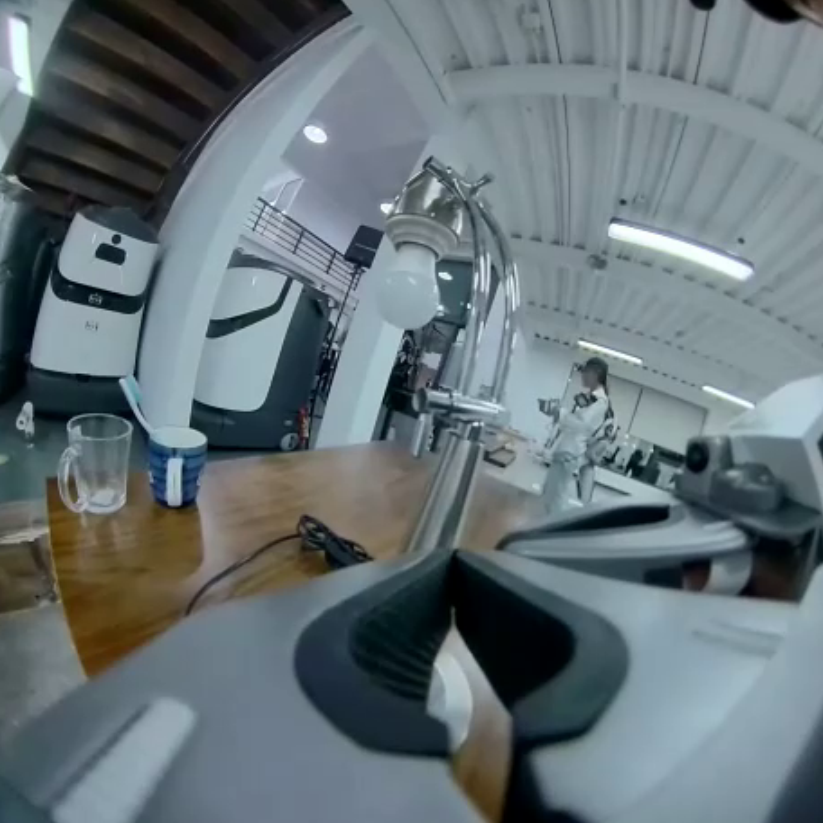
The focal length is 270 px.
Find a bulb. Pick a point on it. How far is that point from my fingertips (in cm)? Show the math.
Where the fingertips would meet: at (460, 540), depth: about 11.0 cm
Bulb: at (408, 287), depth: about 17.3 cm
Forward = object depth - fingertip depth = 17.3 - 11.0 = 6.3 cm
Right of the fingertips: about -3.1 cm
Down from the fingertips: about -14.0 cm
Total distance = sqrt(forward^2 + right^2 + down^2) = sqrt(6.3^2 + (-3.1)^2 + (-14.0)^2) = 15.7 cm
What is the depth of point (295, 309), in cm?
128.5
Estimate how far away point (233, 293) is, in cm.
106.1
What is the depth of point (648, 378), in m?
3.689
